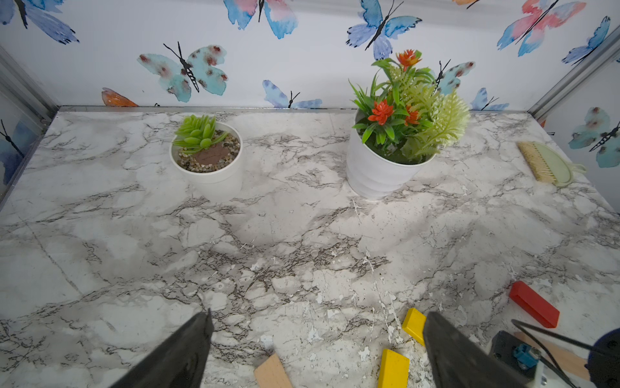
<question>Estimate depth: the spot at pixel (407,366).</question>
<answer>26.8 centimeters</answer>
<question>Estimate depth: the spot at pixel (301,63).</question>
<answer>43.4 centimeters</answer>
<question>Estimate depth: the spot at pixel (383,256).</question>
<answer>34.8 centimeters</answer>
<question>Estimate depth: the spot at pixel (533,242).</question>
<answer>40.2 centimeters</answer>
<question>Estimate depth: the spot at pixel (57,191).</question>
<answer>32.6 centimeters</answer>
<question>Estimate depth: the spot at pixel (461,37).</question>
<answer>43.5 centimeters</answer>
